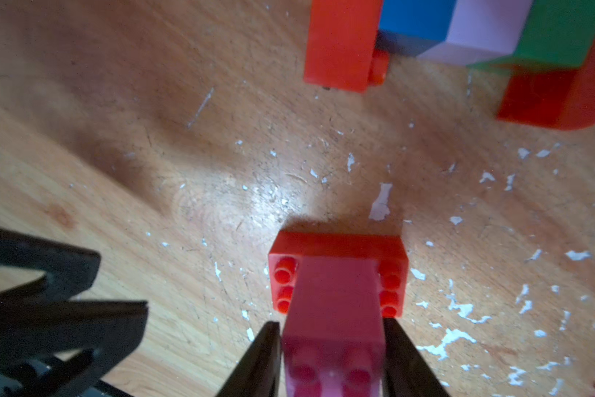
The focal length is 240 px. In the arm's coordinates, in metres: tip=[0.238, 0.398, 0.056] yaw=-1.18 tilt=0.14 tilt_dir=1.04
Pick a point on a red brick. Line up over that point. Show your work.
Red brick: pixel (338, 244)
Going straight down, the gripper lands at: (331, 332)
Offset right in the picture ≈ 0.000 m
Offset up in the picture ≈ 0.017 m
Picture right, in the arm's axes = (cos(yaw), sin(yaw)) = (cos(-1.18), sin(-1.18)) = (0.381, -0.925)
Picture up, in the arm's axes = (-sin(yaw), cos(yaw)) = (0.925, 0.381)
Move = offset right × picture right + offset up × picture up = 0.000 × (0.381, -0.925) + 0.017 × (0.925, 0.381) = (0.016, 0.006) m
Goal = tip + move = (0.238, 0.398) + (0.016, 0.006) = (0.254, 0.404) m
Distance to move = √(0.016² + 0.006²) = 0.017 m
Already lined up (within 0.02 m)? 0.017 < 0.02, so yes
